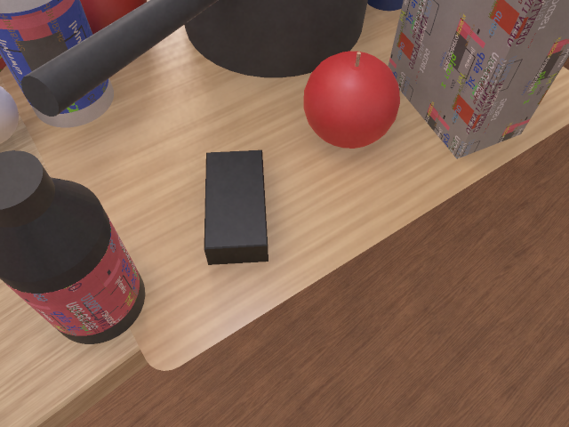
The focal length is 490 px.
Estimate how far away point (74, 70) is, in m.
0.239
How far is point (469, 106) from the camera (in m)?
0.329
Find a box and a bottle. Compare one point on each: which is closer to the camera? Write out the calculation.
Box: pixel (235, 208), depth ≈ 31.2 cm
Bottle: pixel (64, 253), depth ≈ 21.5 cm
Compare the depths: 21.5 < 31.2
Closer: bottle
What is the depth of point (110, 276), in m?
0.248
